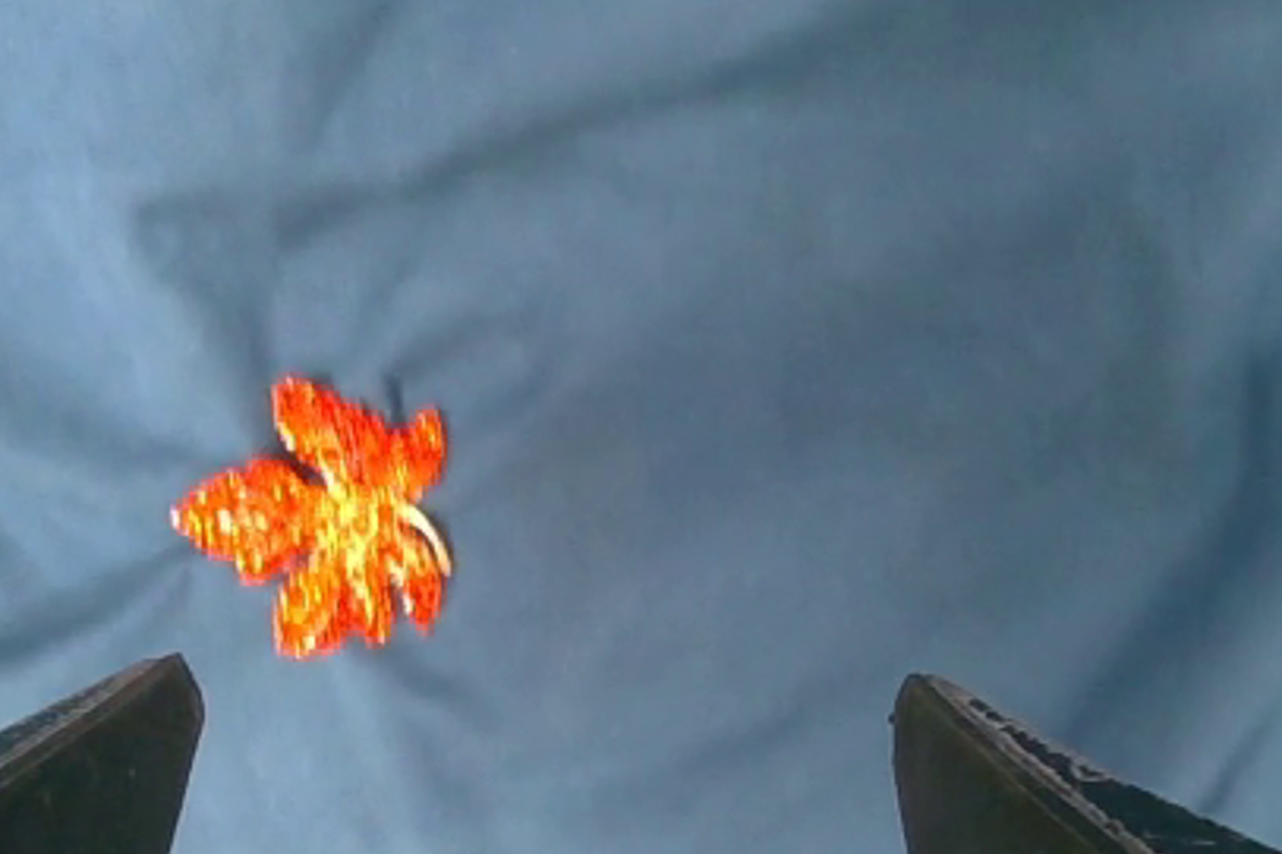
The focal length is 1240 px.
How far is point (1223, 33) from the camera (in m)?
0.173
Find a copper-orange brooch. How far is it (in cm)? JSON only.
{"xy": [329, 518], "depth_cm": 20.9}
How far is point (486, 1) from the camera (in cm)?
18.1
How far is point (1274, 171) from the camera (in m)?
0.176
